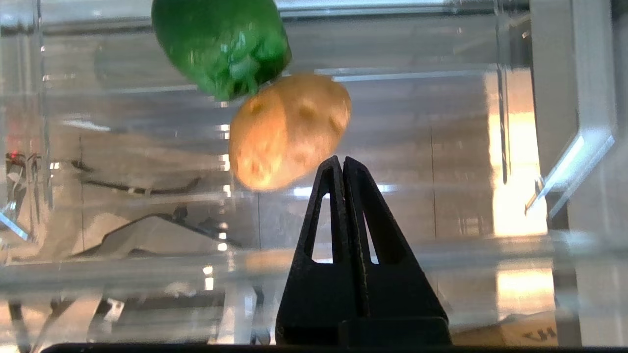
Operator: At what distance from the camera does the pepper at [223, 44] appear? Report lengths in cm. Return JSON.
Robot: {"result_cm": 19.1}
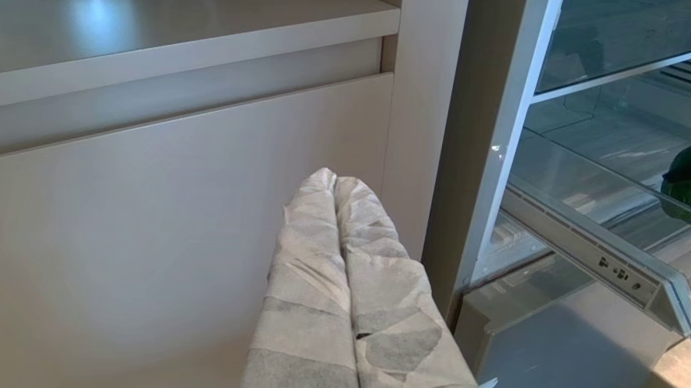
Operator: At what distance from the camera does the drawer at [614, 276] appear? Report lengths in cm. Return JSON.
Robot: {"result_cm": 51.6}
